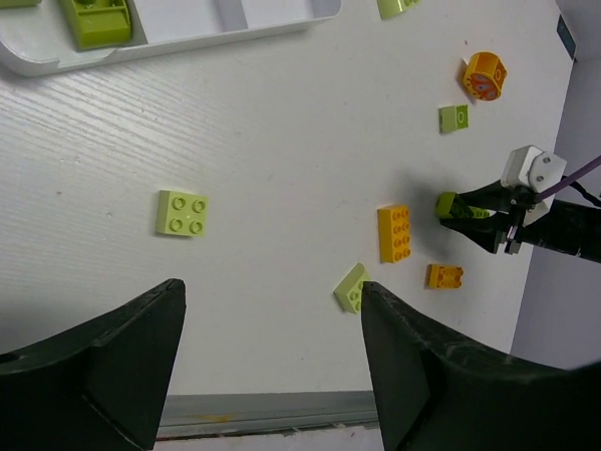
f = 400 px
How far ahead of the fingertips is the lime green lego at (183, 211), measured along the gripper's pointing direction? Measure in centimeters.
about 12.2 centimeters

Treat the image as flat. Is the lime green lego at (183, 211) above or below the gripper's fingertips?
above

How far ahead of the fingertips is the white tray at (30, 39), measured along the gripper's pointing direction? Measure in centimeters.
about 16.1 centimeters

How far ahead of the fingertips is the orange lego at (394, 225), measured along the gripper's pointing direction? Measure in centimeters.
about 22.3 centimeters

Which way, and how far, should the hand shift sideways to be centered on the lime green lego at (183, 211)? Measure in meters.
left 0.071 meters

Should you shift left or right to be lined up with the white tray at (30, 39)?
left

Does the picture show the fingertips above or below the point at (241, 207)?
below

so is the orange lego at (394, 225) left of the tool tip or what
no

